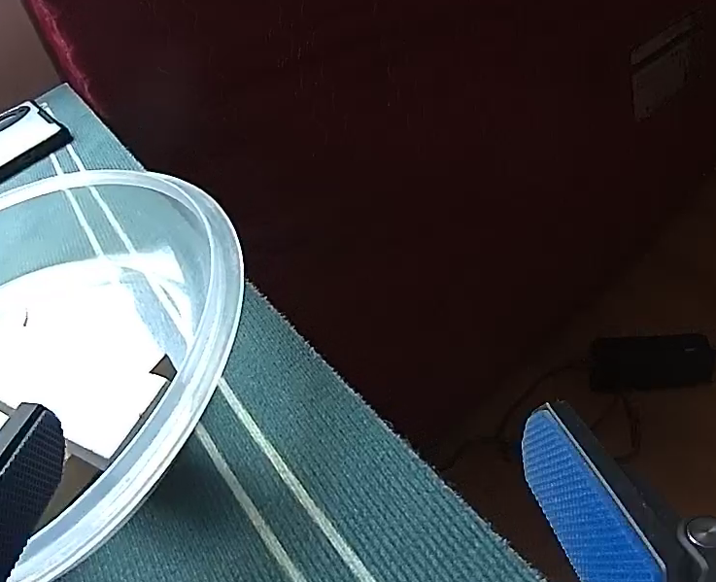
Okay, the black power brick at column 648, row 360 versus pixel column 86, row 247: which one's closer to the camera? pixel column 86, row 247
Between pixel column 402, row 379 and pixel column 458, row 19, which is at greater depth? pixel column 402, row 379
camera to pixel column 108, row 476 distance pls about 133 millimeters
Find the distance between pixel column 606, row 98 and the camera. about 857 millimeters
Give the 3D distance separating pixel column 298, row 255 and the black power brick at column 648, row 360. about 613 millimeters
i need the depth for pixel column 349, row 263 about 682 millimeters
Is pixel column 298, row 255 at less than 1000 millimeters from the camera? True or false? true
